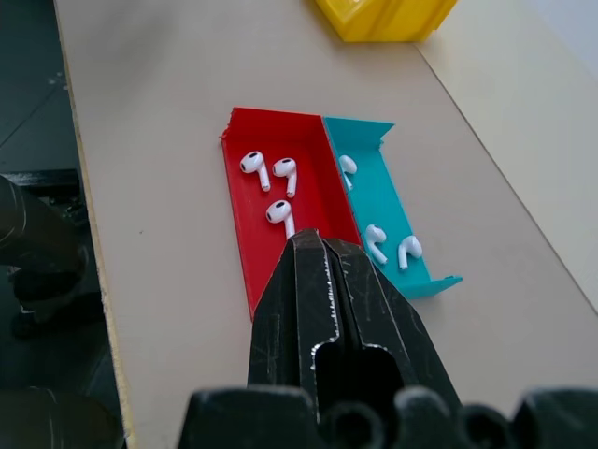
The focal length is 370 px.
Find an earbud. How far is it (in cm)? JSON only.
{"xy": [278, 212], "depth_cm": 25.7}
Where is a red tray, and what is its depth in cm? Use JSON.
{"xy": [281, 135], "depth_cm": 29.7}
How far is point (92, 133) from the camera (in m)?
0.253
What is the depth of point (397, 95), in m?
0.402
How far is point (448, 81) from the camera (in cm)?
45.4
